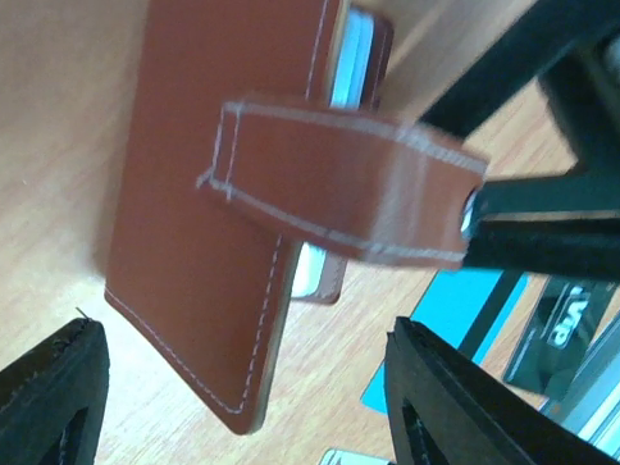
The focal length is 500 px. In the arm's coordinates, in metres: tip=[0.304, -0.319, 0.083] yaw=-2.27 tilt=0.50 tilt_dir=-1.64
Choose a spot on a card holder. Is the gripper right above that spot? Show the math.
Card holder: pixel (245, 168)
Spot straight below the gripper: (228, 326)
Gap right in the image ≈ 0.004 m
Gap up in the image ≈ 0.033 m
Image right, in the arm's axes = (cos(yaw), sin(yaw)) = (cos(-2.27), sin(-2.27)) = (-0.644, -0.765)
Image up, in the arm's axes = (-sin(yaw), cos(yaw)) = (0.765, -0.644)
Move = gap right * image right + gap up * image up = 0.004 * (-0.644, -0.765) + 0.033 * (0.765, -0.644) = (0.023, -0.024) m
New position = tip + move = (0.304, -0.319) + (0.023, -0.024) = (0.327, -0.343) m
Length of the move = sqrt(0.023^2 + (-0.024)^2) = 0.033 m
Lined up (within 0.02 m)? 0.033 >= 0.02, so no
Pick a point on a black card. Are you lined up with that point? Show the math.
Black card: pixel (561, 328)
Spot straight below the gripper: (228, 326)
Gap right in the image ≈ 0.203 m
Gap up in the image ≈ -0.069 m
Image right, in the arm's axes = (cos(yaw), sin(yaw)) = (cos(-2.27), sin(-2.27)) = (-0.644, -0.765)
Image up, in the arm's axes = (-sin(yaw), cos(yaw)) = (0.765, -0.644)
Move = gap right * image right + gap up * image up = 0.203 * (-0.644, -0.765) + (-0.069) * (0.765, -0.644) = (-0.184, -0.111) m
New position = tip + move = (0.304, -0.319) + (-0.184, -0.111) = (0.120, -0.430) m
Length of the move = sqrt((-0.184)^2 + (-0.111)^2) = 0.215 m
Lined up (within 0.02 m)? 0.215 >= 0.02, so no
